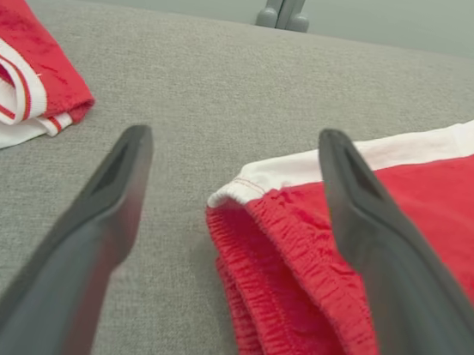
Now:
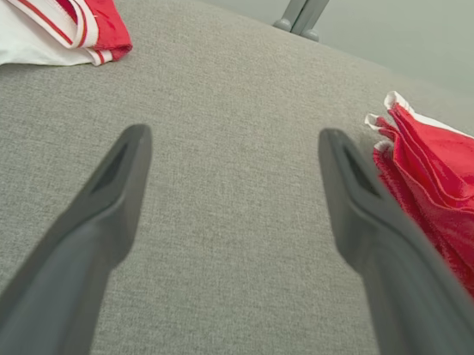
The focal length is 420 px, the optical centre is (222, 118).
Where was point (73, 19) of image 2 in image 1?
[10, 85]
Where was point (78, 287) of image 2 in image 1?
on the gripper
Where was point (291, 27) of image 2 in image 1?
[277, 16]
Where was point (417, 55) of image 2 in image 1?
[417, 19]
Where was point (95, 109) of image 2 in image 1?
[58, 199]
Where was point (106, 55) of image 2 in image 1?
[62, 119]
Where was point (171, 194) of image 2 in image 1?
[172, 301]
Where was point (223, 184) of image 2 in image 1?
hidden
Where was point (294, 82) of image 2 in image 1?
[298, 97]
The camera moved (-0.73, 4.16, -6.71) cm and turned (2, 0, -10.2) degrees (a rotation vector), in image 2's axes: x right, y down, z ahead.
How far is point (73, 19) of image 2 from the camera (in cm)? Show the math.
In image 1: (10, 85)
Lens distortion: small
Without the rotation = (10, 85) rotated by (-2, 0, 10.2) degrees = (19, 63)
Shift in x = 19 - 73 = -54 px
Pixels from centre = 19 - 222 = -203 px
Depth = (focal length * move right - pixels from centre * move ahead) / shift = (420 * (-0.73) - (-203) * (-6.71)) / (-54) = (-306.6 - 1362.13) / (-54) = -1668.73 / (-54) = 30.9 cm
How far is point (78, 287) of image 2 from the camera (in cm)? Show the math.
In image 1: it moves with the camera, so can't triangulate
Estimated depth ≈ 6.6 cm
